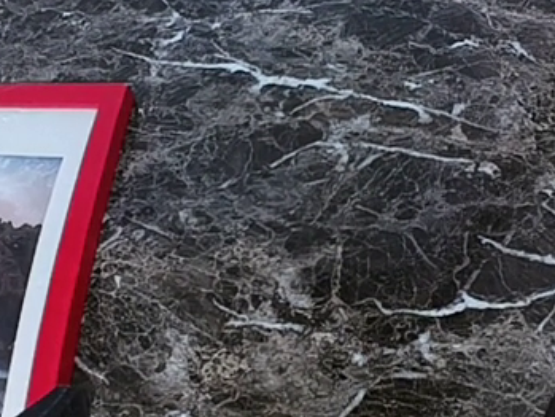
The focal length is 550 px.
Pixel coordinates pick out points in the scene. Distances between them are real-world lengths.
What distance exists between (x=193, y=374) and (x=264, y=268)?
84mm

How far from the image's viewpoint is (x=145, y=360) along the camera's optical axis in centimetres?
33.7

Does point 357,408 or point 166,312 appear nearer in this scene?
point 357,408

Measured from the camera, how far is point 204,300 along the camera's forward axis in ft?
1.16

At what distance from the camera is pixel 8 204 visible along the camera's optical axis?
0.38m

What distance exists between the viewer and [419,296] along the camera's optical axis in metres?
0.34

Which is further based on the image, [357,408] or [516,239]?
[516,239]

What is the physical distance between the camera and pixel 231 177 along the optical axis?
0.39 m

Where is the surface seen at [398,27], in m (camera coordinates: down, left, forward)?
(-0.155, -0.104, 0.444)

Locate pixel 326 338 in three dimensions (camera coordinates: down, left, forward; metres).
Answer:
(0.081, -0.030, 0.335)

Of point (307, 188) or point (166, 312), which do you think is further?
point (307, 188)

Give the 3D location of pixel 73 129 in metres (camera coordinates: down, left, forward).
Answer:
(-0.059, 0.161, 0.408)

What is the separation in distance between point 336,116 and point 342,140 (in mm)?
23

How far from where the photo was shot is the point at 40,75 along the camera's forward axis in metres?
0.46

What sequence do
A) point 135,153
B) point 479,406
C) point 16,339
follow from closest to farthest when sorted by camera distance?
point 479,406 → point 16,339 → point 135,153

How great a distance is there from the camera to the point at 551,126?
1.270ft

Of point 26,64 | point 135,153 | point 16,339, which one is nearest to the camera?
point 16,339

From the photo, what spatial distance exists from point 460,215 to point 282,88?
170 millimetres

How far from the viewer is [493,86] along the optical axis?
40.9cm

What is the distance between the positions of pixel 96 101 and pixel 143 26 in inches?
3.97

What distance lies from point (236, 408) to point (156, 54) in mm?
297

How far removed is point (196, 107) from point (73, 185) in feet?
0.37

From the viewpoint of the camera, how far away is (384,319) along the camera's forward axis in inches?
13.27
